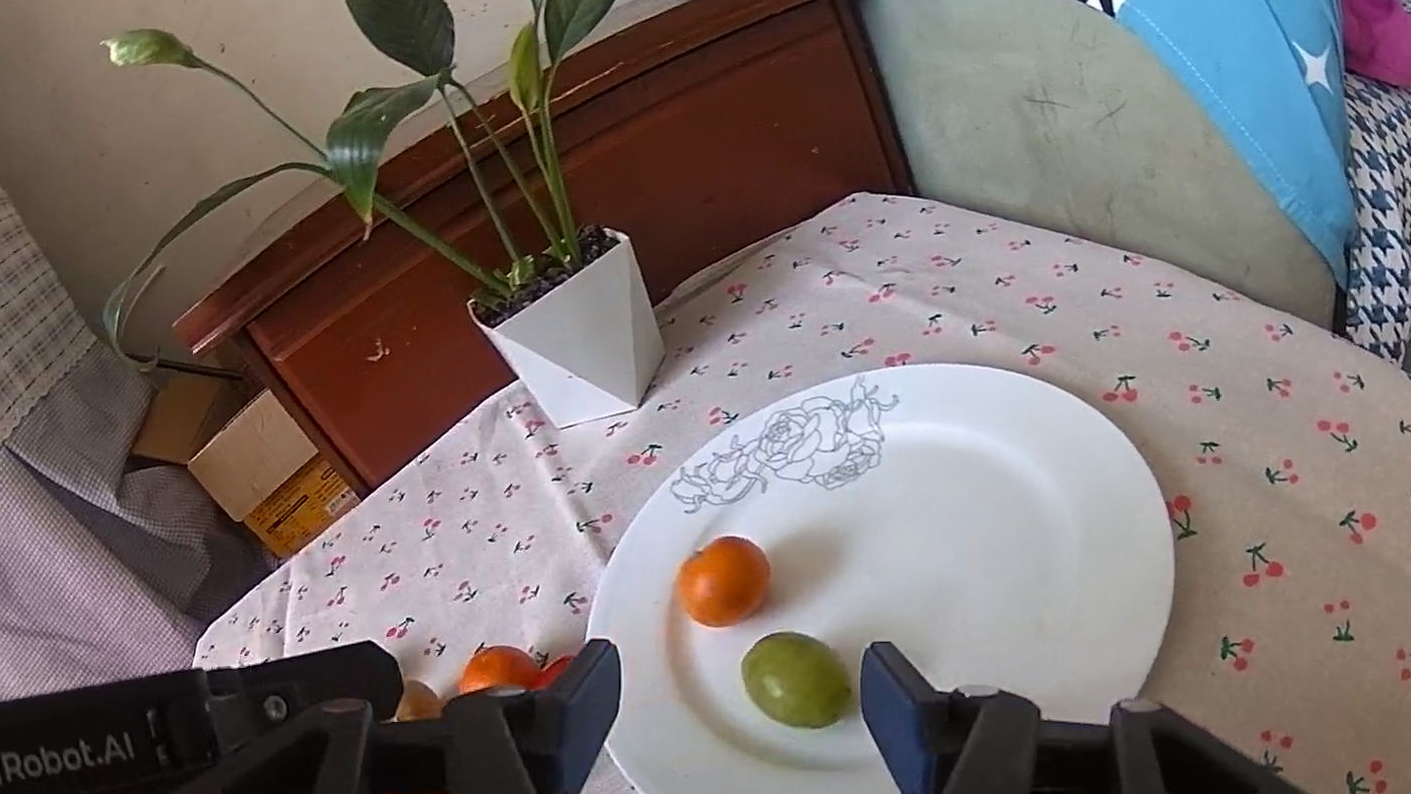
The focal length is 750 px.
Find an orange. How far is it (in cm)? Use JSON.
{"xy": [722, 584], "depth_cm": 24.5}
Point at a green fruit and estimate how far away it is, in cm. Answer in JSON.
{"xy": [794, 674], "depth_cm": 20.8}
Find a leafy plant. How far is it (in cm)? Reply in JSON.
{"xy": [354, 140], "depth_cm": 19.6}
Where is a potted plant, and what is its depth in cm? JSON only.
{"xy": [565, 312], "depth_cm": 36.5}
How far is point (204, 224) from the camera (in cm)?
63.6
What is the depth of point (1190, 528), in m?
0.21
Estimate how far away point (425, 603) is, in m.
0.35
